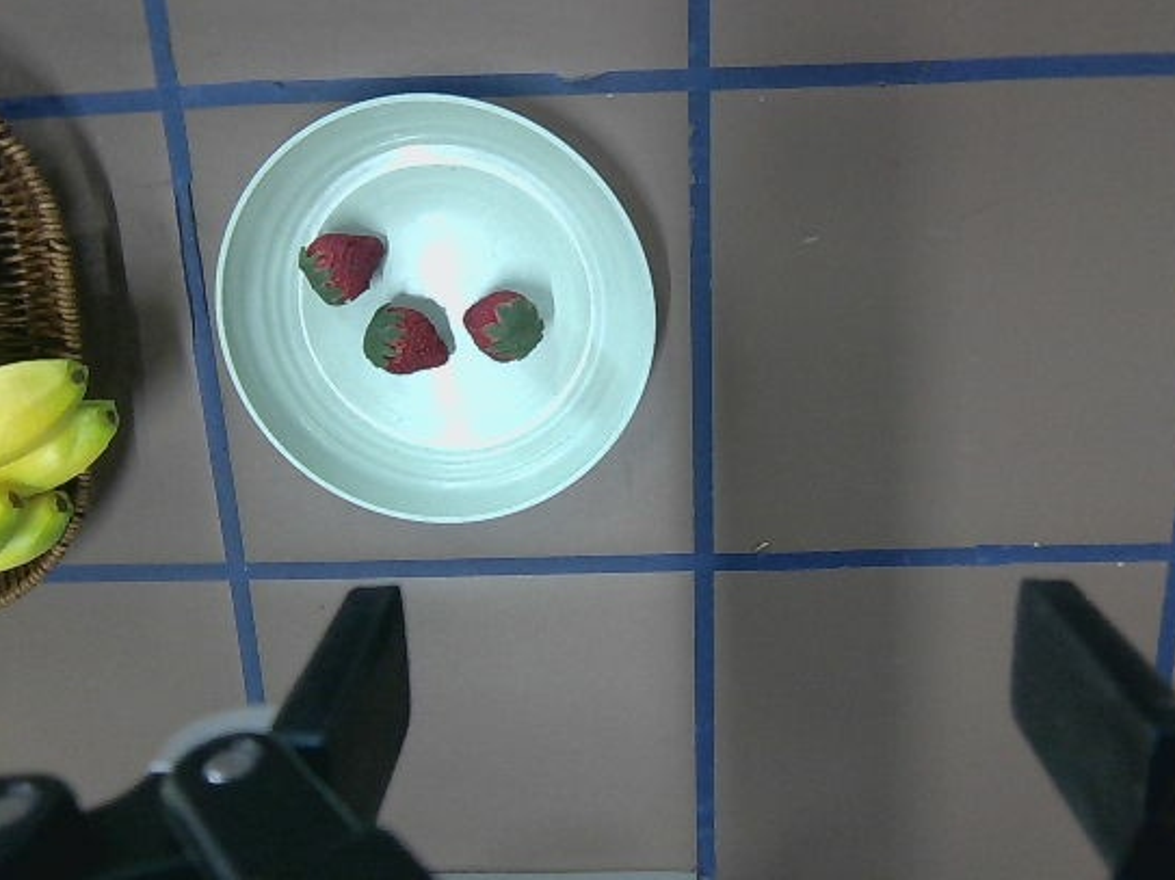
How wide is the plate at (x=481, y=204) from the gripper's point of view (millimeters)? 198 mm
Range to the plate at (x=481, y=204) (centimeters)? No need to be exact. 46 cm
